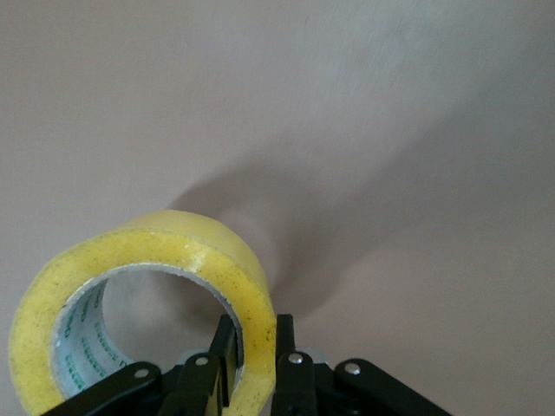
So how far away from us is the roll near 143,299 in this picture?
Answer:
225 millimetres
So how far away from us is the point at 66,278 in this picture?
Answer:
133 millimetres
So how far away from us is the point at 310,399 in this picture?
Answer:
90 millimetres
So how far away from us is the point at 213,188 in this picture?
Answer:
221 millimetres
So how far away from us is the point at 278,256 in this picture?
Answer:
225 millimetres
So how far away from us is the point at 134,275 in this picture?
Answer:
223 millimetres
